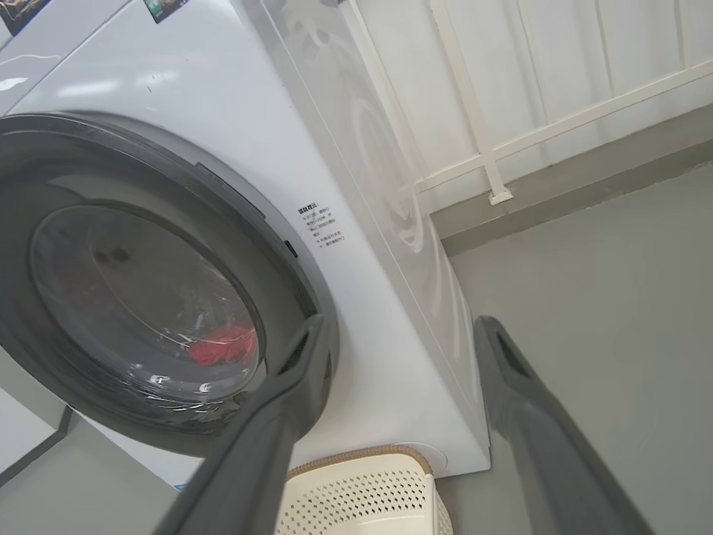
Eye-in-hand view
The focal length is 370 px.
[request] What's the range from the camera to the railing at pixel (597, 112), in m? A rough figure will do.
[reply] Estimated at 1.10 meters.
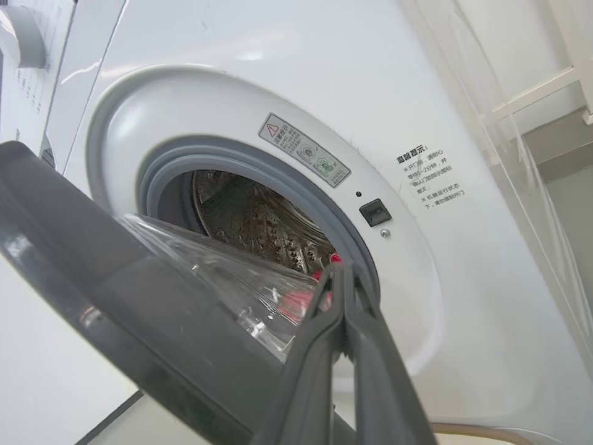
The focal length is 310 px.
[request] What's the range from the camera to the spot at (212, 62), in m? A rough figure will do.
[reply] Estimated at 0.24 meters.
